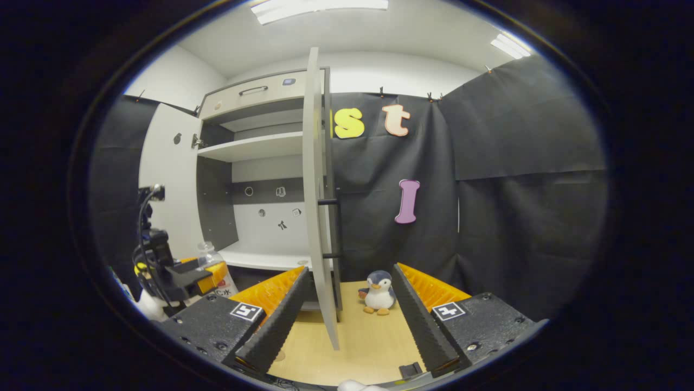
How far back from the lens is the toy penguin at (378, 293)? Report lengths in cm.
65.9 centimetres, roughly.
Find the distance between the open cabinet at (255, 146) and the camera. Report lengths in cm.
That's 50.9 centimetres.
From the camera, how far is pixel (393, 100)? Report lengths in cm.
It's 99.9 centimetres away.
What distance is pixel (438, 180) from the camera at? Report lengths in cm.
I'd estimate 100.4 centimetres.
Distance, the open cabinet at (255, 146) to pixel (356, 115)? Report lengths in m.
Close to 0.738 metres.
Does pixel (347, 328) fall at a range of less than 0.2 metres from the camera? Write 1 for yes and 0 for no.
0
